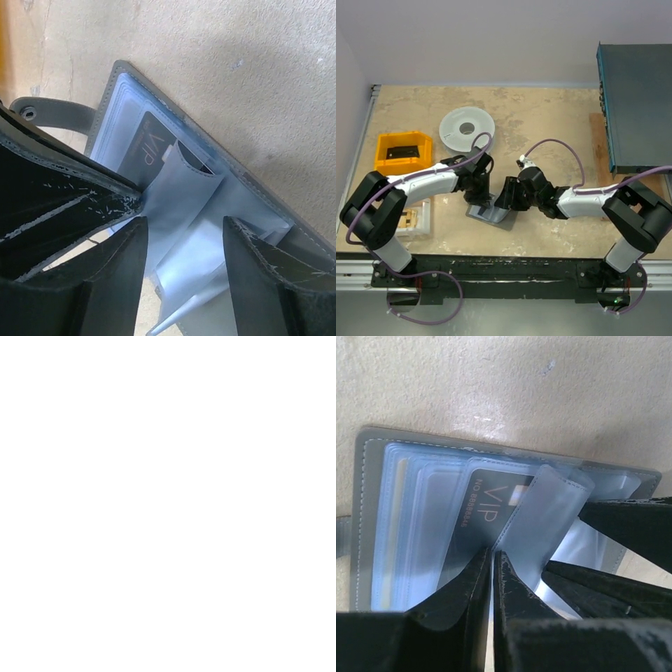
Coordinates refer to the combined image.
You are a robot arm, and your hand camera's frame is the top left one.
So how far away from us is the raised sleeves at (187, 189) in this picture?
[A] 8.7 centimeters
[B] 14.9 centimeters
B
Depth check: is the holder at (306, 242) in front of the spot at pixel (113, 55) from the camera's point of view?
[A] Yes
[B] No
A
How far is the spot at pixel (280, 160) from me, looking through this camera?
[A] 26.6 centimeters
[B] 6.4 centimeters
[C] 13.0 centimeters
C
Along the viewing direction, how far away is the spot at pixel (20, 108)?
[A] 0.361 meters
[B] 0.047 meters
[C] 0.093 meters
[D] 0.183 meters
D
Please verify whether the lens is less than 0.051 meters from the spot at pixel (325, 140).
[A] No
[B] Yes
A
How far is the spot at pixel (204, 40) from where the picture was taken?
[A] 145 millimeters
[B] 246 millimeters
A
